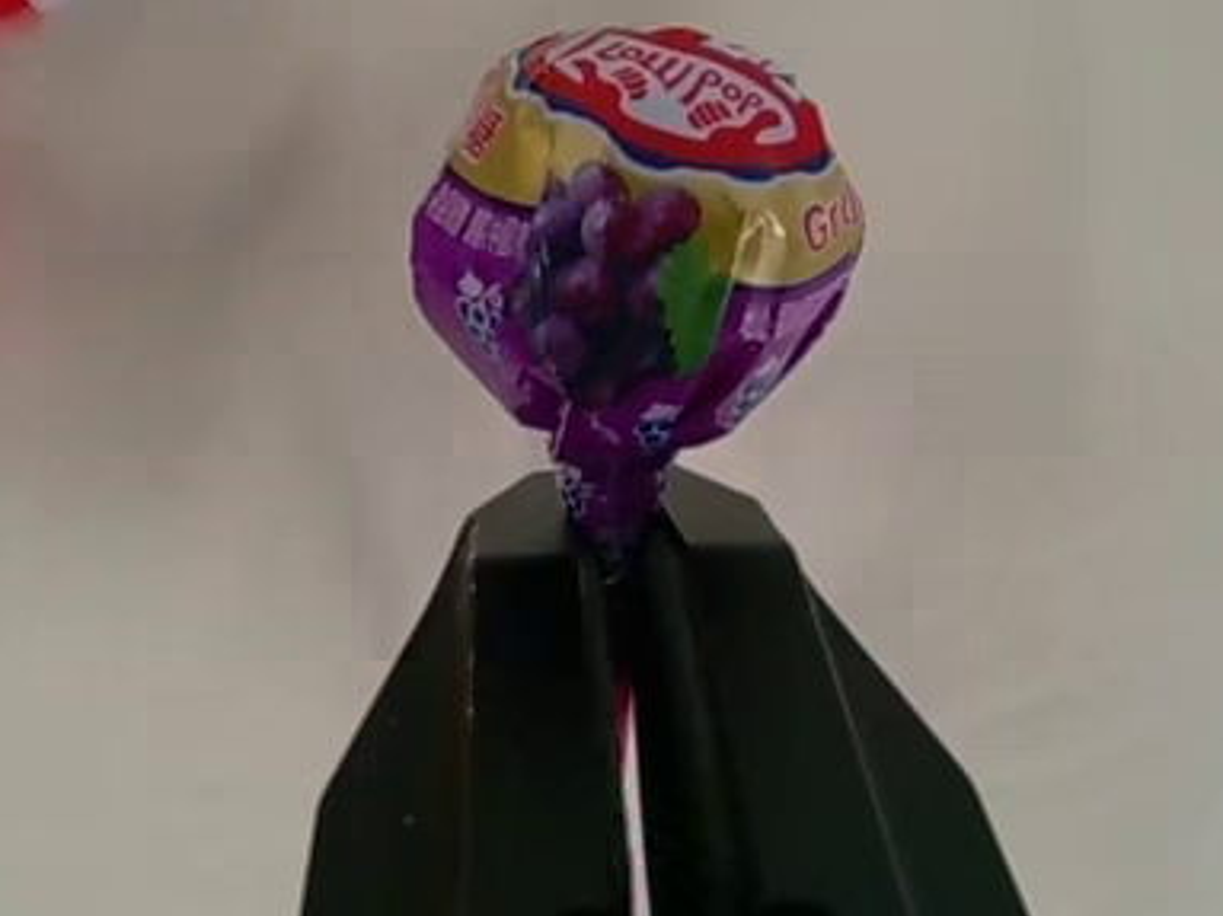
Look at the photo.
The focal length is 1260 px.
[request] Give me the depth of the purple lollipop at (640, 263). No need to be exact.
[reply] 3 in
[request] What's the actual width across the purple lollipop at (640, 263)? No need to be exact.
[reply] 1 in
